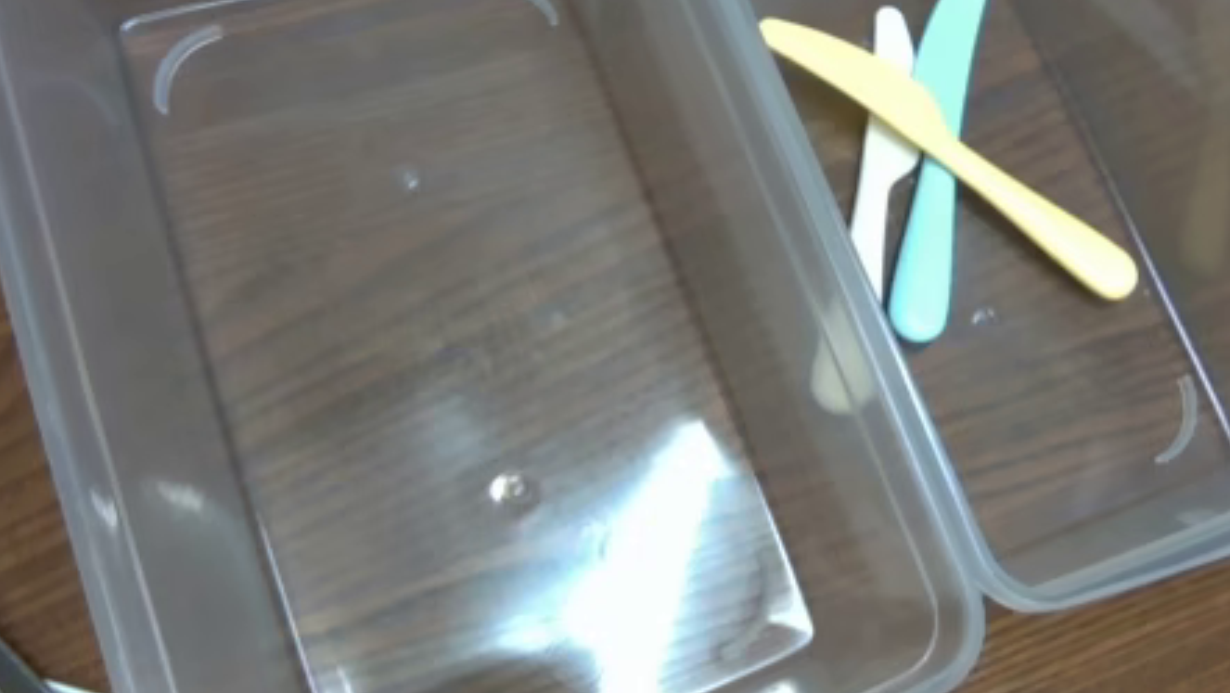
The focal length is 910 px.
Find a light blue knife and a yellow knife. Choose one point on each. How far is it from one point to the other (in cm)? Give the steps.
Light blue knife: pixel (953, 32), depth ≈ 36.5 cm
Yellow knife: pixel (897, 98), depth ≈ 35.2 cm
Gap in the image plane ≈ 4.1 cm
Depth gap = 36.5 − 35.2 = 1.3 cm
Straight-line distance = √(gap in the image plane² + depth gap²) = √(4.1² + 1.3²) = 4.3 cm
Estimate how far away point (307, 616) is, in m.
0.28
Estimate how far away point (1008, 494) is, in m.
0.33
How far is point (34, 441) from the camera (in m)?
0.28
